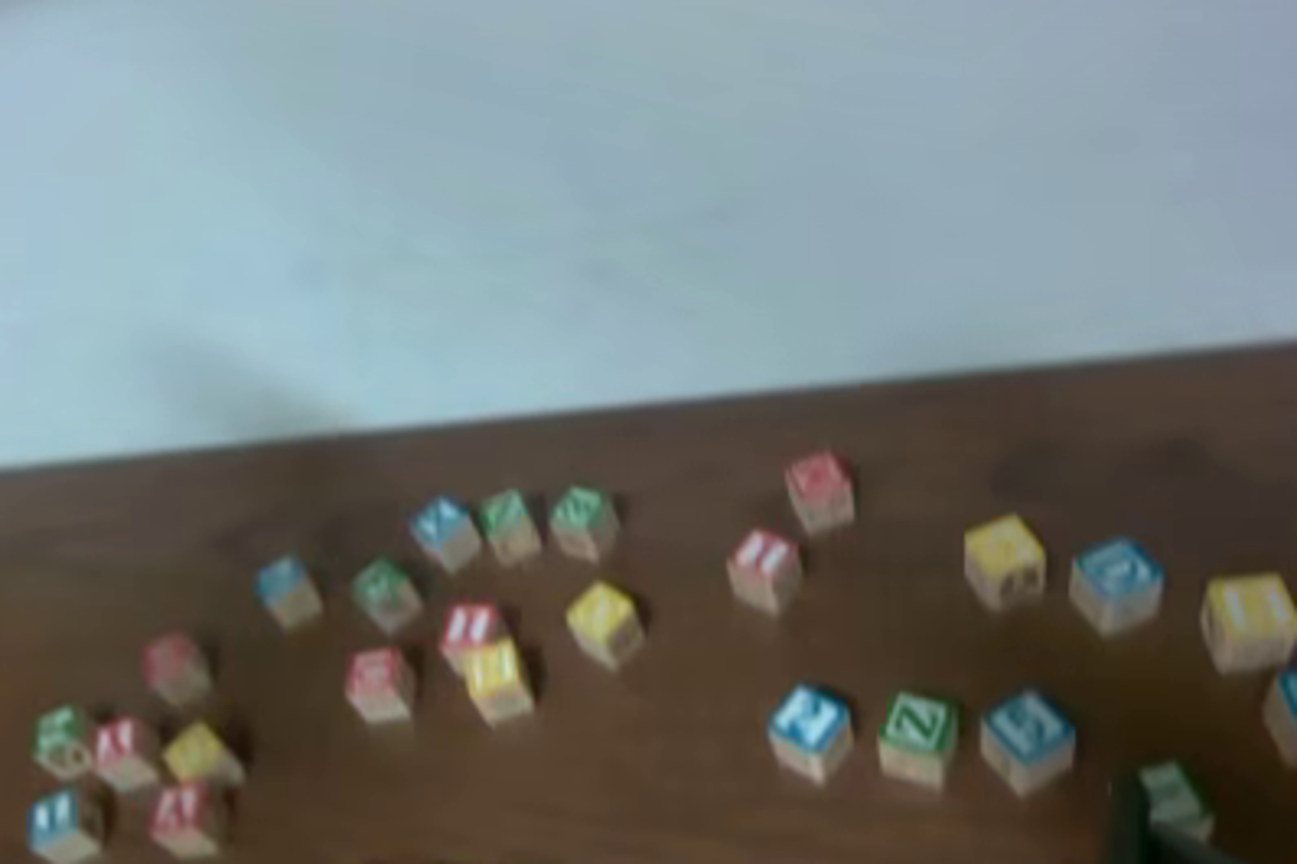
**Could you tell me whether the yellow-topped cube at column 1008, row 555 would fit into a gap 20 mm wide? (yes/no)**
no

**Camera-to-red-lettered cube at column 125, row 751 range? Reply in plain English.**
Estimated at 647 mm.

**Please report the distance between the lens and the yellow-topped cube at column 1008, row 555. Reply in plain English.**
About 543 mm.

